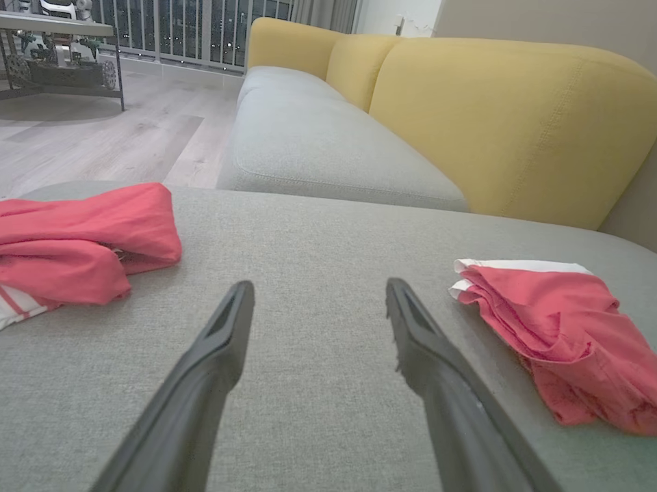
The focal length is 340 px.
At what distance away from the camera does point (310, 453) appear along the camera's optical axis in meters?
0.195

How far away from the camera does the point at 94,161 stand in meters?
1.252

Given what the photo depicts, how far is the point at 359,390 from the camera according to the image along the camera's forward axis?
23.0cm

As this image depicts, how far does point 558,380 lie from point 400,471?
140 mm

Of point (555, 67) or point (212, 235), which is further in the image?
point (555, 67)

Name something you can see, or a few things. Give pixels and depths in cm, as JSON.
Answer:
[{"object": "yellow backrest", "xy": [496, 123], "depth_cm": 73.7}, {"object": "crumpled garment", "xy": [44, 242], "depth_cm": 22.0}]

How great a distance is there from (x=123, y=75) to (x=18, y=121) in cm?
149.5

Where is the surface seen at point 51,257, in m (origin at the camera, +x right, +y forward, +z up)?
(-0.194, 0.222, -0.009)

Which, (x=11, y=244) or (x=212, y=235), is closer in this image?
(x=11, y=244)

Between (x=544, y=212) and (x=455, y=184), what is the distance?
0.205 metres

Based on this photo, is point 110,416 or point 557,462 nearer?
point 110,416

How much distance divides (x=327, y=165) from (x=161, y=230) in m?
0.468

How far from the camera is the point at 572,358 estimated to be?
22.5 centimetres

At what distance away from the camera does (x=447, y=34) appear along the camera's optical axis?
4.902 feet

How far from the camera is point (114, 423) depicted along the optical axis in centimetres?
18.4

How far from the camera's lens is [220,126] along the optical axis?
1938mm

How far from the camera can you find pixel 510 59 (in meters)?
0.734

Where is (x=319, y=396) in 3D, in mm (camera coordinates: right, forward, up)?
(-6, 221, -98)
